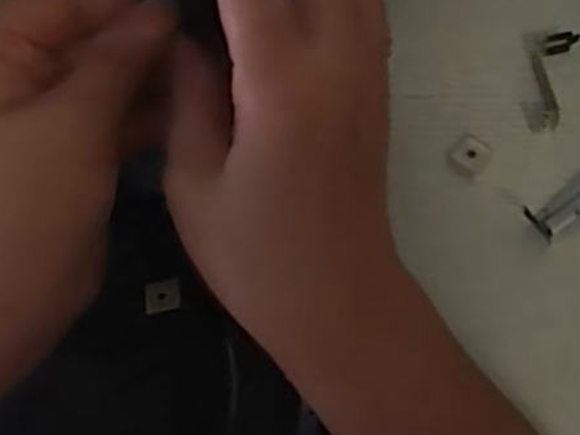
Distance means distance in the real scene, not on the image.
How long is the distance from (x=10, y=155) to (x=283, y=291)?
82 mm

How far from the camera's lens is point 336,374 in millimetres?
241

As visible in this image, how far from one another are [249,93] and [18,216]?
0.231 feet

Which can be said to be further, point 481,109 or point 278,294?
point 481,109

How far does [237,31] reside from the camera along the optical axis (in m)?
0.223

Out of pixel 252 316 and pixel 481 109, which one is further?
pixel 481 109

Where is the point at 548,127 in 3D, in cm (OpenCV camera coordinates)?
(13.7, -4.7, 40.3)

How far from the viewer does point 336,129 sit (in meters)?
0.225

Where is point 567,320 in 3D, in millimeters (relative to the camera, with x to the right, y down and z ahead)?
(125, 47, 349)

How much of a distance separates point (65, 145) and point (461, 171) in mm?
218

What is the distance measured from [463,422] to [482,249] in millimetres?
137

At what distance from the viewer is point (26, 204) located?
23.7cm

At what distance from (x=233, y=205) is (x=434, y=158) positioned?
0.199 m

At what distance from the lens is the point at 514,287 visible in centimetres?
36.4

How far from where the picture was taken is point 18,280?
0.791 ft

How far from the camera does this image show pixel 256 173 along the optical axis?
0.224 meters

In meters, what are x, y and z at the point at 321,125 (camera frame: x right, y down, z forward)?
(0.009, -0.026, 0.222)

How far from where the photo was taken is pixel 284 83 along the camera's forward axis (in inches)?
8.64

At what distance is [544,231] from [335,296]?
0.180m

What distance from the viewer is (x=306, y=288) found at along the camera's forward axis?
0.232 meters

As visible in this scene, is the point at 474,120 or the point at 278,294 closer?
the point at 278,294
